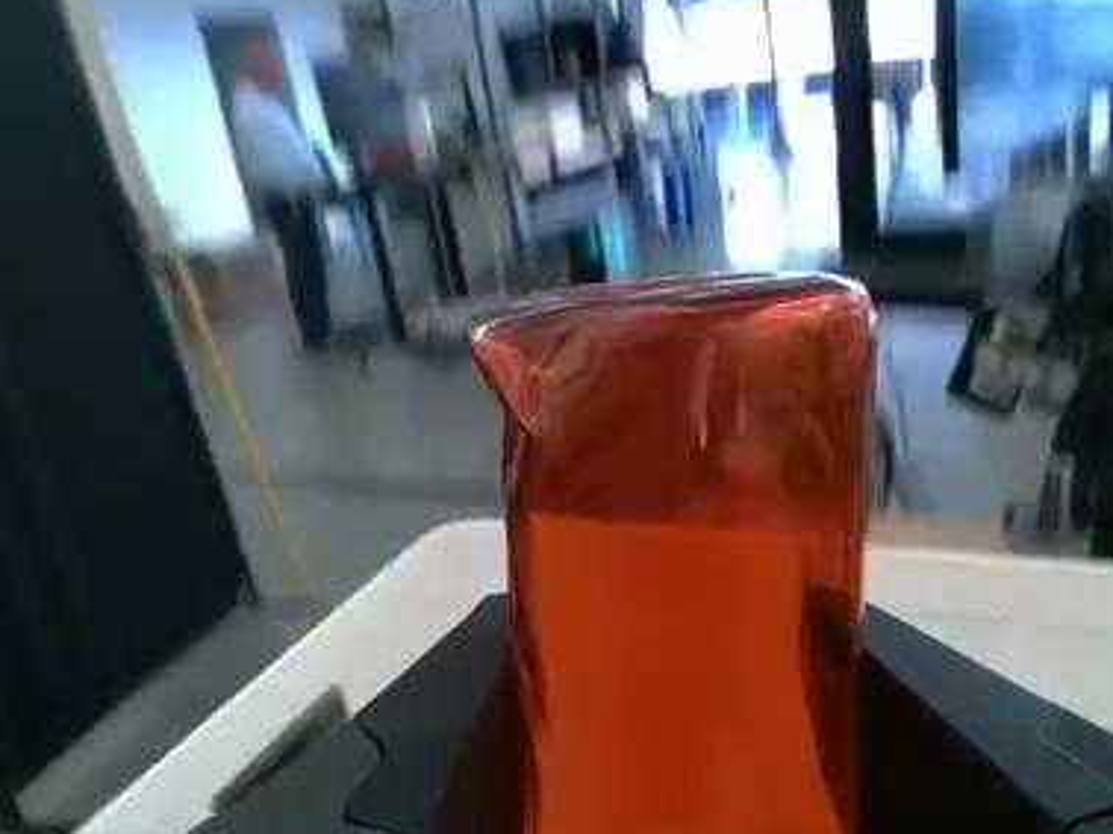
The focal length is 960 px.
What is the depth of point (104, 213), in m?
2.04
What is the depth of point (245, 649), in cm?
248.1
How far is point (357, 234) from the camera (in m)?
4.30
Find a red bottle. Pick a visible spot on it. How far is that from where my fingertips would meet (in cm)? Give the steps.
Where the fingertips would meet: at (661, 623), depth ≈ 11.0 cm
Red bottle: at (687, 384), depth ≈ 8.3 cm
Forward = object depth − fingertip depth = 8.3 − 11.0 = -2.7 cm
Right of the fingertips ≈ 0.0 cm
Down from the fingertips ≈ -2.5 cm
Distance = √(forward² + right² + down²) = √((-2.7)² + 0.0² + (-2.5)²) = 3.7 cm
